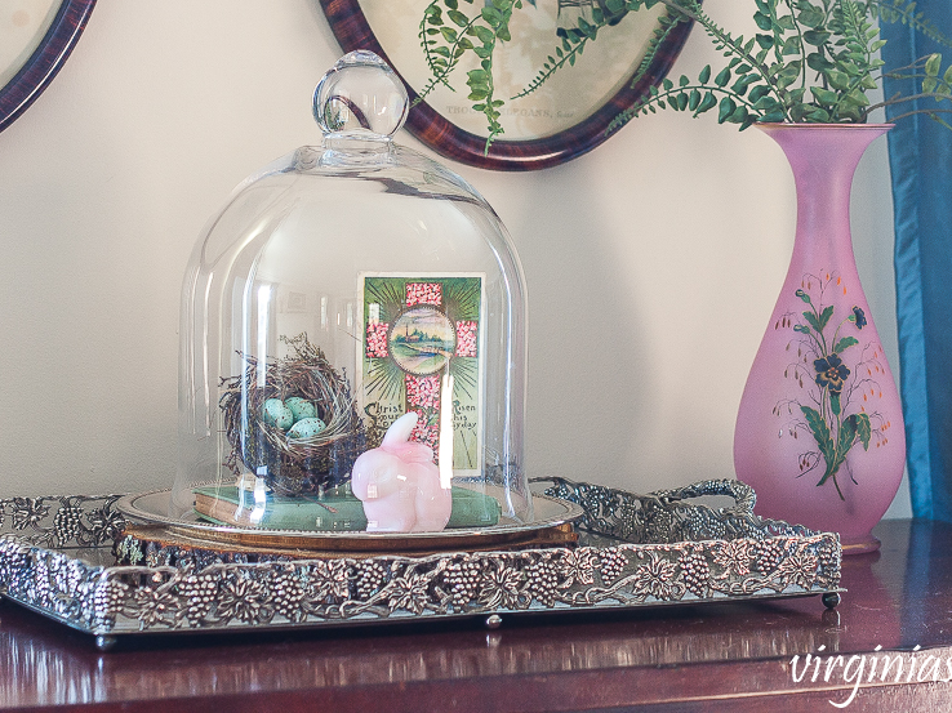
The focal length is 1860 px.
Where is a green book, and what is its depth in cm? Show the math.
Pixel: (327, 509)
Edge pixels: (195, 507), (497, 512)
Span in pixels = √((497 − 195)² + (512 − 507)²) = 302 px
True span ≈ 19.4 cm
Distance from the camera = focal length × true span / span in pixels = 1860 × 19.4 / 302 = 119.5 cm
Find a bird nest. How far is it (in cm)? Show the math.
Pixel: (276, 442)
Edge pixels: (266, 359), (323, 490)
Span in pixels = √((323 − 266)² + (490 − 359)²) = 143 px
True span ≈ 9.3 cm
Distance from the camera = focal length × true span / span in pixels = 1860 × 9.3 / 143 = 121.0 cm
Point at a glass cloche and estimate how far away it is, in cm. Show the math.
Pixel: (355, 338)
Edge pixels: (347, 527), (366, 52)
Span in pixels = √((366 − 347)² + (527 − 52)²) = 475 px
True span ≈ 31.8 cm
Distance from the camera = focal length × true span / span in pixels = 1860 × 31.8 / 475 = 124.5 cm
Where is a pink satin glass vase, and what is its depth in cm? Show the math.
Pixel: (823, 361)
Edge pixels: (819, 125), (846, 551)
Span in pixels = √((846 − 819)² + (551 − 125)²) = 427 px
True span ≈ 32.7 cm
Distance from the camera = focal length × true span / span in pixels = 1860 × 32.7 / 427 = 142.4 cm
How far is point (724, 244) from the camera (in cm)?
161.7
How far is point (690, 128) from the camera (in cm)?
160.1
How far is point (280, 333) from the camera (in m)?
1.233
